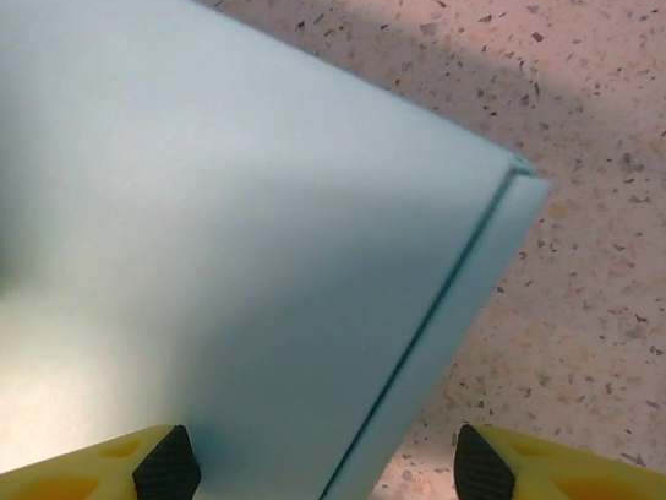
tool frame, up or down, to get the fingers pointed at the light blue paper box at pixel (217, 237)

up

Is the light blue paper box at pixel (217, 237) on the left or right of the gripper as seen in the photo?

left

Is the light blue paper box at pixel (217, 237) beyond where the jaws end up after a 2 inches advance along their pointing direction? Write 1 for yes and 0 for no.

0

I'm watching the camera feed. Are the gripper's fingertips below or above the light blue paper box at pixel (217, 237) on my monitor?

below

